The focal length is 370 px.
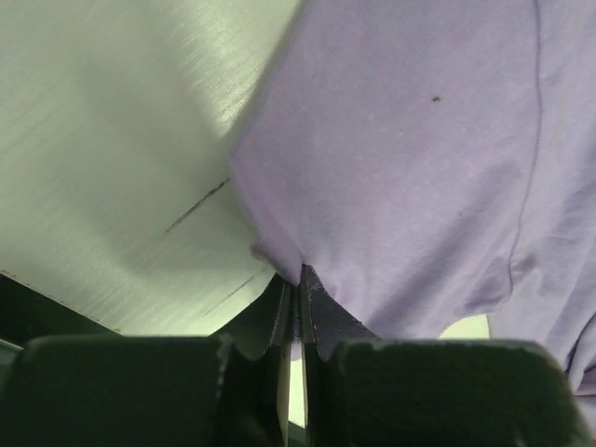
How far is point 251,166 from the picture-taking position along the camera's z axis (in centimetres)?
12.1

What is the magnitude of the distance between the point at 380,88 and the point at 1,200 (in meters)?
0.121

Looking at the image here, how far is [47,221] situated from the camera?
10.7 cm

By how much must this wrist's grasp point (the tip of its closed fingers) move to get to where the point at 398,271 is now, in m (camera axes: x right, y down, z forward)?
(0.048, 0.003, 0.025)

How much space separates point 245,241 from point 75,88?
70mm

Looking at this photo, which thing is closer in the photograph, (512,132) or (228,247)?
(228,247)

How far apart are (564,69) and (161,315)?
0.193m

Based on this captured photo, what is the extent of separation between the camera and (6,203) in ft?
0.329

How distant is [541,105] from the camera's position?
6.29 inches

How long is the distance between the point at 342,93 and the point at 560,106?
0.111 m

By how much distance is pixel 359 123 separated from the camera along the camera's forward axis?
131 mm

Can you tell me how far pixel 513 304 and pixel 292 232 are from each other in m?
0.168

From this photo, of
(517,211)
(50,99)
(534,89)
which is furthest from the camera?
(517,211)

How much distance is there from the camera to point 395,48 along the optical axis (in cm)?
12.1

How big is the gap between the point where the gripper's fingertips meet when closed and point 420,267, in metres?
0.067

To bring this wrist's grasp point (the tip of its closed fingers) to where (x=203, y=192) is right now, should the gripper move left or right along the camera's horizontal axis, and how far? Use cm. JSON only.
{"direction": "left", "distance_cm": 3.0}

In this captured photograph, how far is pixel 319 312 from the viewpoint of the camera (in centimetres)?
9.3

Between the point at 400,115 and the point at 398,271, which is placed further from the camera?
the point at 398,271

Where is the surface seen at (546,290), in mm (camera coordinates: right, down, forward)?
(156, 39, 230)

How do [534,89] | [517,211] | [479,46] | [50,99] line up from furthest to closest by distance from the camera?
[517,211] → [534,89] → [479,46] → [50,99]

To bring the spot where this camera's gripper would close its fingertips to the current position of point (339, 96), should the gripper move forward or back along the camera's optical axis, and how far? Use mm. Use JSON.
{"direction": "back", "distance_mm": 27}

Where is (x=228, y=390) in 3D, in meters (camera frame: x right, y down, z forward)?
(-0.007, 0.015, 0.034)

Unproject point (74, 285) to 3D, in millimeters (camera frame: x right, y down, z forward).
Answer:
(-75, 19, 120)

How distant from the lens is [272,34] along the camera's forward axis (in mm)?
103

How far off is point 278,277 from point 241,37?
7.4 centimetres

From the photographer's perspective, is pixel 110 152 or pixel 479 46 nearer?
pixel 110 152

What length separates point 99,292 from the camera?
0.125m
